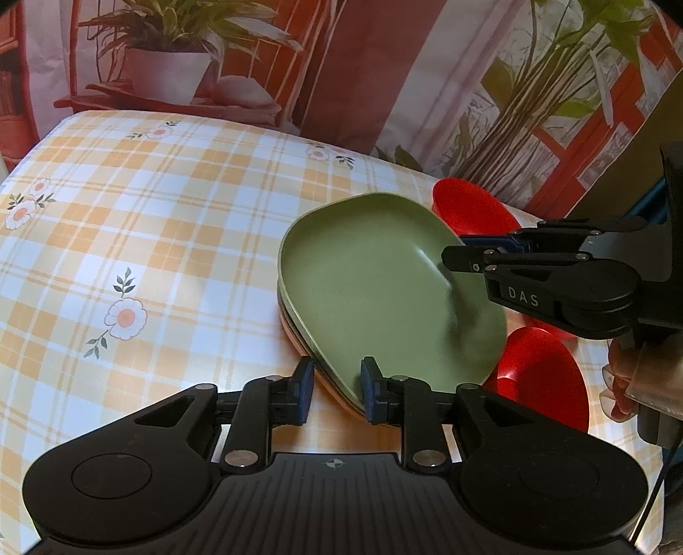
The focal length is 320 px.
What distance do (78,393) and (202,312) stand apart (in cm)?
9.9

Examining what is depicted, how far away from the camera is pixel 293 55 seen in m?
0.311

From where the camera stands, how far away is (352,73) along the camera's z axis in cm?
33.2

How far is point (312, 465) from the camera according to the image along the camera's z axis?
2.27 inches

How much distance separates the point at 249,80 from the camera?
0.339m

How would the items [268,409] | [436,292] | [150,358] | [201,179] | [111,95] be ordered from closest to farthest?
[268,409], [150,358], [436,292], [201,179], [111,95]

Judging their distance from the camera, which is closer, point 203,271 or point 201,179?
point 203,271

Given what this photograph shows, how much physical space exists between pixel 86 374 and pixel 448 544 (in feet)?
0.647

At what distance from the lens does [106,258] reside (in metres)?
0.185

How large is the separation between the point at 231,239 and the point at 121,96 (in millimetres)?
362

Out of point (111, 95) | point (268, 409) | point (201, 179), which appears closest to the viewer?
point (268, 409)

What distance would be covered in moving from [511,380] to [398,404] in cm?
18.2

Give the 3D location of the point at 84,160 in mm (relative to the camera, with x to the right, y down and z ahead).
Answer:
(-247, -125, 223)

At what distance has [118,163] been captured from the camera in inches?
9.16

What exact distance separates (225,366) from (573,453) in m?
0.173

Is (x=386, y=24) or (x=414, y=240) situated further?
(x=386, y=24)

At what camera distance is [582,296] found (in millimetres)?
97

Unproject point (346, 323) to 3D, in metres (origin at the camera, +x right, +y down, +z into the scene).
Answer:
(0.006, 0.020, 0.176)

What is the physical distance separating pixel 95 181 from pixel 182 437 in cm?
26.9

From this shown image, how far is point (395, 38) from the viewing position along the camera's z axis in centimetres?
28.3

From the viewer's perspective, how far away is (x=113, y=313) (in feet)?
0.550

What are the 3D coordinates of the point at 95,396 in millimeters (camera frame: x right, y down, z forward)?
(-138, 63, 138)

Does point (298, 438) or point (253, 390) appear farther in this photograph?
point (298, 438)
